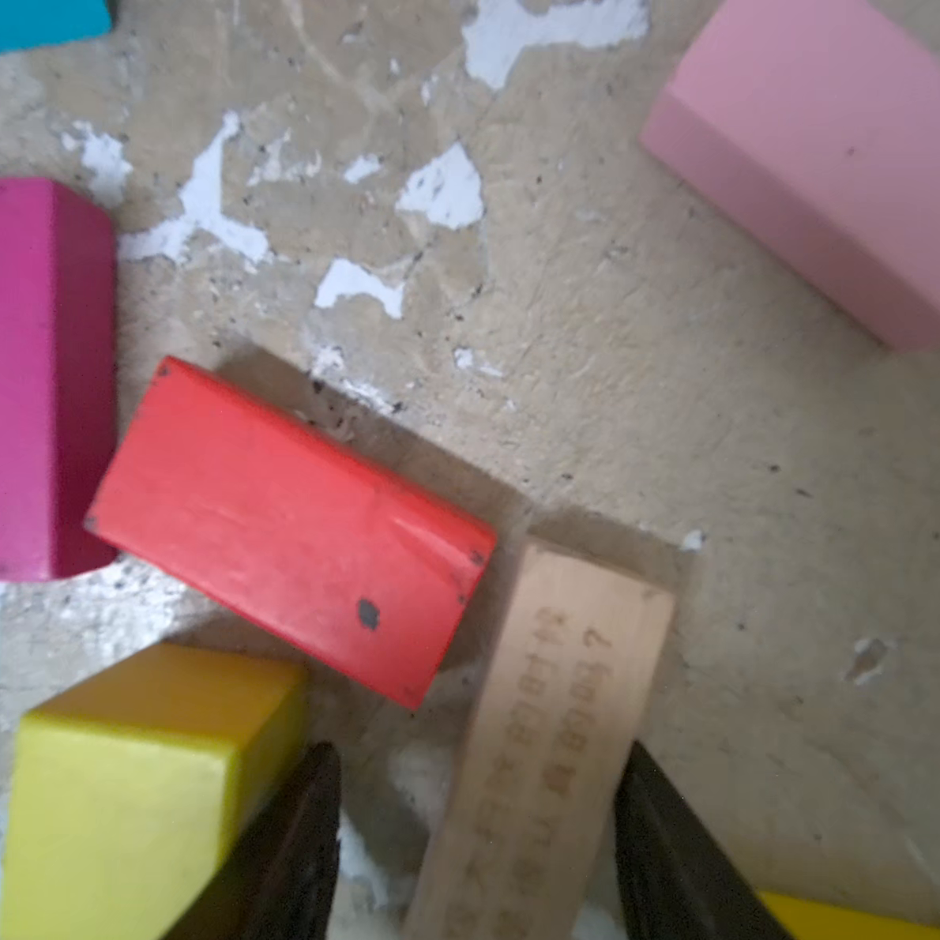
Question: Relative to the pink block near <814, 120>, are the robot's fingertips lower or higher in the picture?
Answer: lower

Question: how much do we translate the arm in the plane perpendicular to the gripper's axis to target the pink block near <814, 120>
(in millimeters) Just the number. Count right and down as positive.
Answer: [+54, -96]

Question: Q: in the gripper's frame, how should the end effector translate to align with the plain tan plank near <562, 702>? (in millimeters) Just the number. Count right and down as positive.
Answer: [+15, -19]

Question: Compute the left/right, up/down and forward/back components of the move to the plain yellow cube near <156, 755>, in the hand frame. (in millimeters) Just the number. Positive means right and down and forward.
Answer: [-41, -25, -15]

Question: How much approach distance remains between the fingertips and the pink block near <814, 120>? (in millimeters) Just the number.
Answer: 33

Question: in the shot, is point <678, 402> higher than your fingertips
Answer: yes

